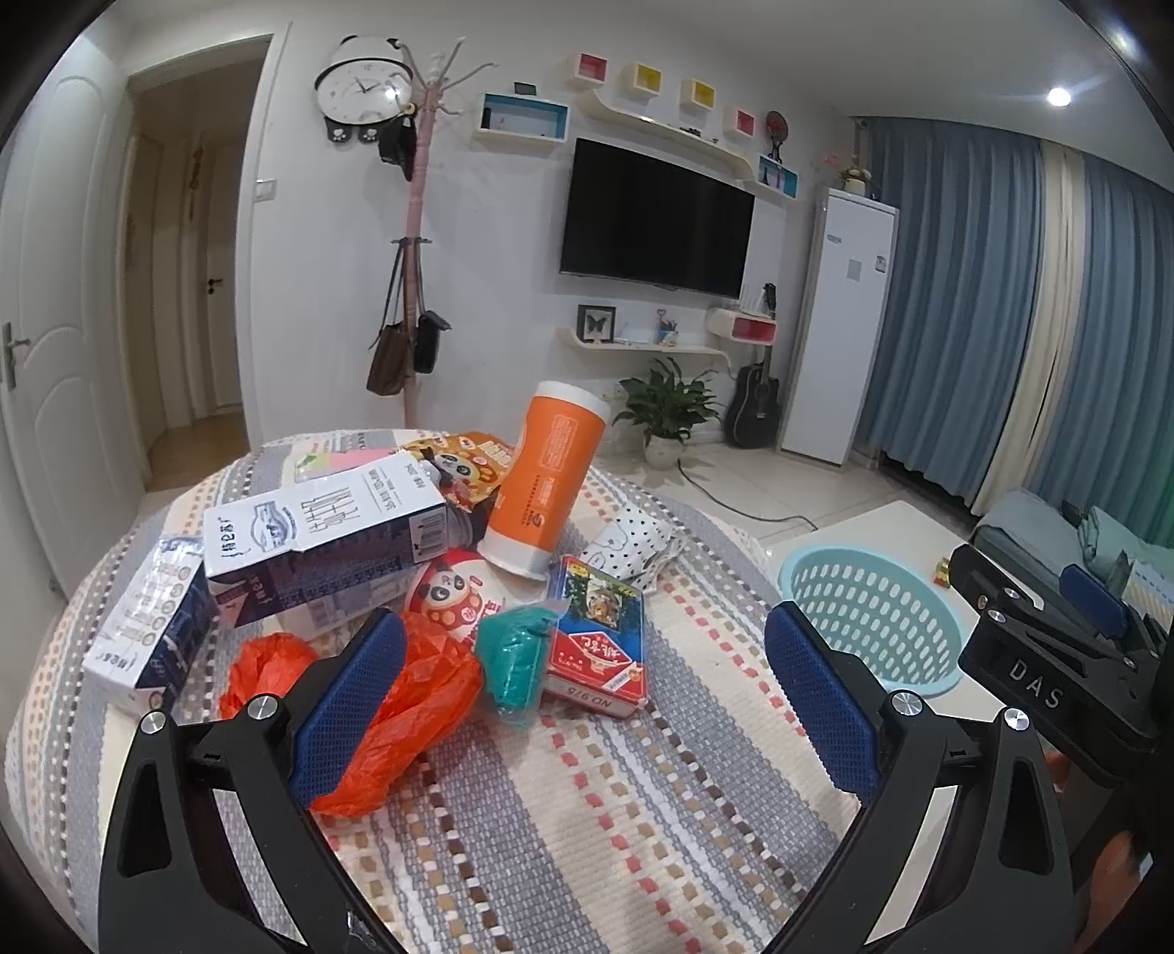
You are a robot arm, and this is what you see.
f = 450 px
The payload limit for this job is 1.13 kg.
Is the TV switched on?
No, the TV screen is black.
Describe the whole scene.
A round table with a striped cloth holds blue and white cartons, an orange canister, a red plastic bag and other packets. A light blue basket sits to the right. Behind them are a wall-mounted TV, shelves, a coat stand, a potted plant, a guitar and blue curtains.
width of the orange cylindrical container at pixel column 547, row 485? (in inches) Tell me briefly.
Approximately 1.7in.
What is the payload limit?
1.13 kg
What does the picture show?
It shows a gripper over a cloth-covered table holding cartons, packets and a canister in a living room.
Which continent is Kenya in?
Kenya is in Africa.
What's the depth of the larger milk carton at pixel column 331, row 536 in this frame? (in inches) Tell me briefly.
7.5in, roughly.
